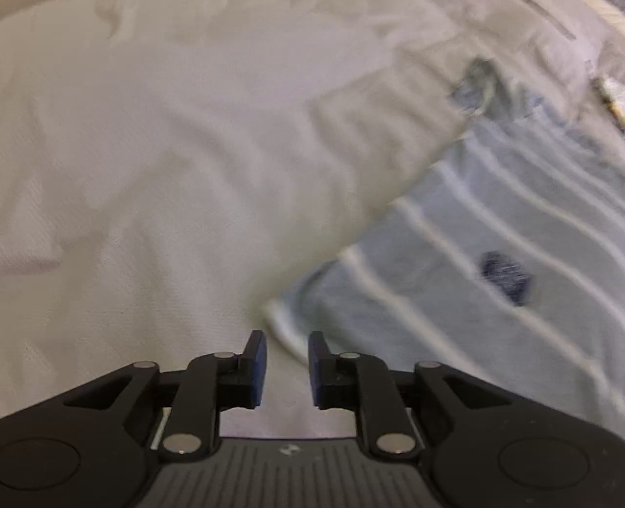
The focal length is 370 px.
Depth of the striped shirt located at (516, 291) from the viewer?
28.7 centimeters
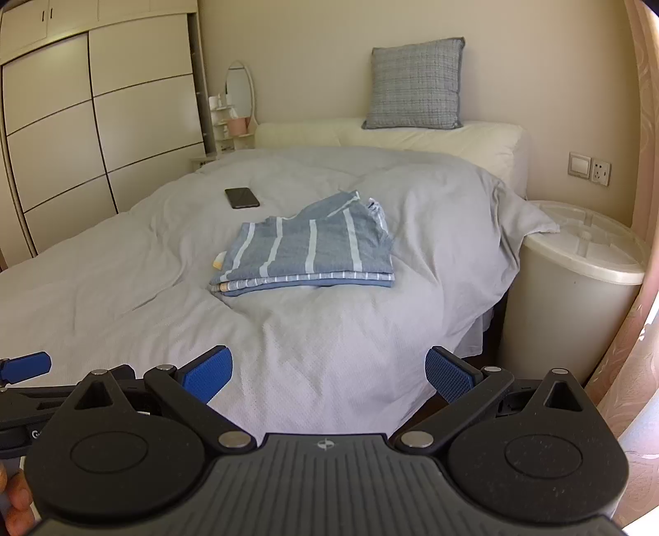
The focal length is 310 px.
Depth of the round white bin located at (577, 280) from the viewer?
51.8 centimeters
